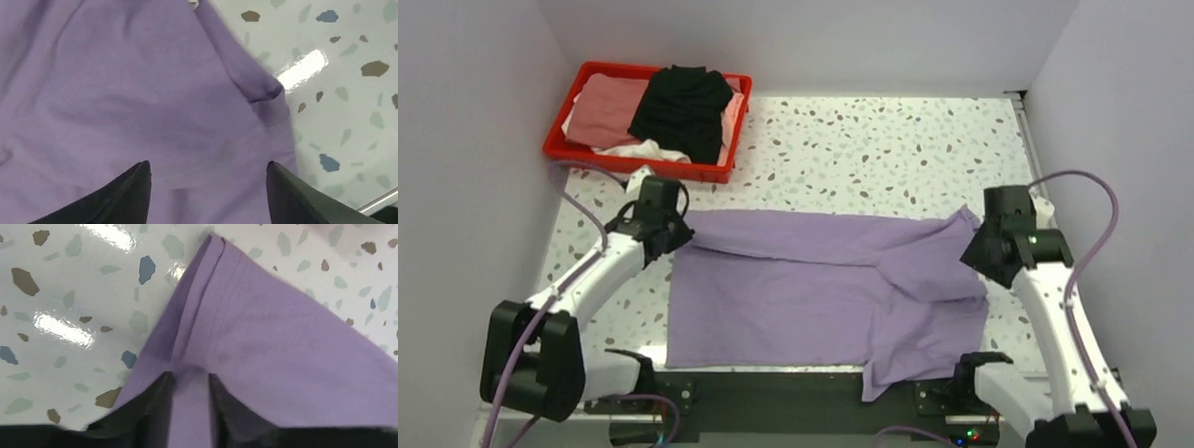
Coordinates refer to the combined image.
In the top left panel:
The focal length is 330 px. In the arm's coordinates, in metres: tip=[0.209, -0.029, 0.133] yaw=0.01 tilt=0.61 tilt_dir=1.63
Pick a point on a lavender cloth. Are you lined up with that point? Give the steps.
Lavender cloth: pixel (84, 75)
Where the gripper would land if it went straight down: (214, 111)
Error right in the image ~ -0.104 m
Error up in the image ~ 0.029 m
Image right, in the arm's axes = (cos(yaw), sin(yaw)) = (cos(0.01), sin(0.01)) = (1.000, 0.010)
Image up, in the arm's axes = (-sin(yaw), cos(yaw)) = (-0.010, 1.000)
Move = error right * image right + error up * image up = -0.104 * (1.000, 0.010) + 0.029 * (-0.010, 1.000) = (-0.104, 0.028) m
New position = tip + move = (0.209, -0.029) + (-0.104, 0.028) = (0.105, -0.001) m
Distance to move = sqrt((-0.104)**2 + 0.028**2) = 0.108 m
Lined up (within 0.02 m)? 0.108 >= 0.02, so no
